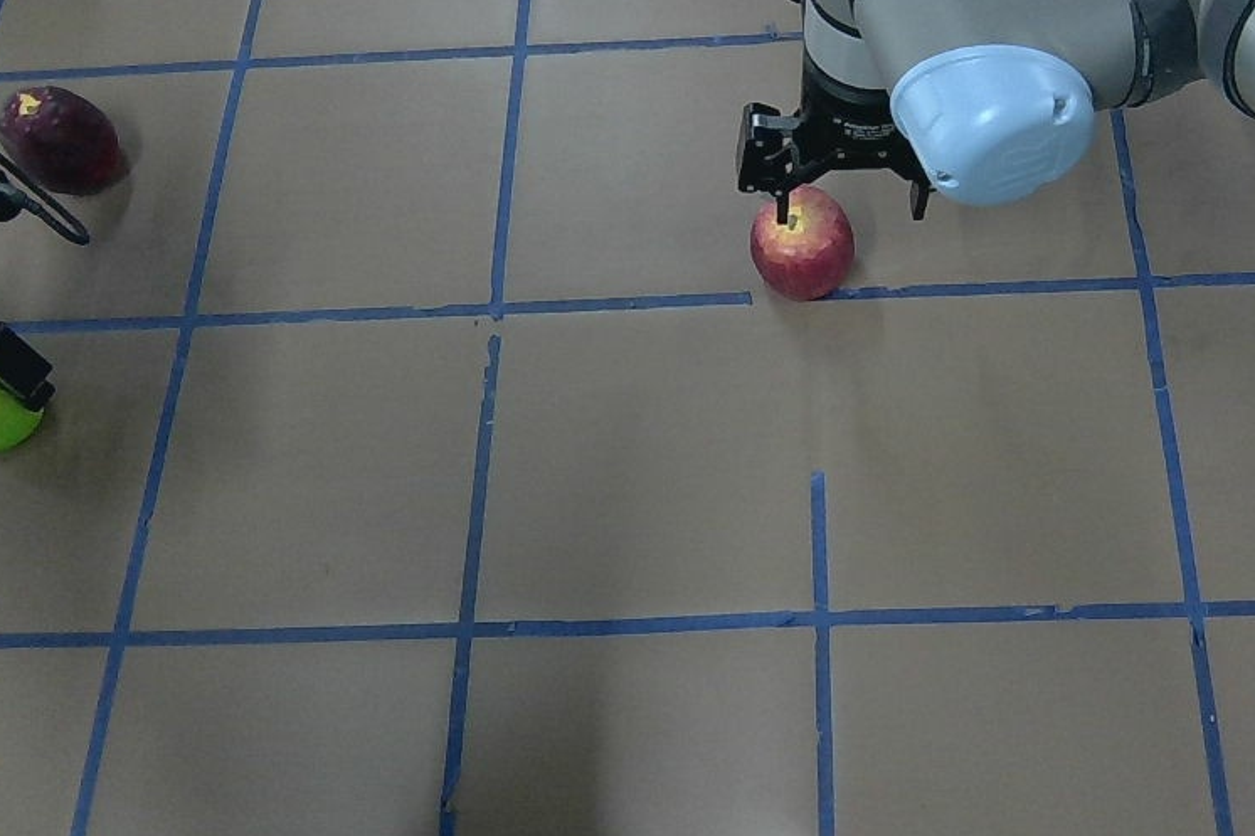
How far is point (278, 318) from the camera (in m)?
0.901
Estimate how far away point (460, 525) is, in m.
0.829
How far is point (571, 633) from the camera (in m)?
0.795
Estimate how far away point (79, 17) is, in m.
1.041
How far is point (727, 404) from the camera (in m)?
0.855
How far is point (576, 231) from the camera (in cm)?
91.8
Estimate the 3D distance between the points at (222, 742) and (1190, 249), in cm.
75.8
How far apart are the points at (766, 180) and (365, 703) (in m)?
0.434
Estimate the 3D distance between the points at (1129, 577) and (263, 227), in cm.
71.0
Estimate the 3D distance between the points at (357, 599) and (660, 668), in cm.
21.7
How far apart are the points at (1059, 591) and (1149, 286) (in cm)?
24.0
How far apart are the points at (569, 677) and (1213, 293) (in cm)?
53.3
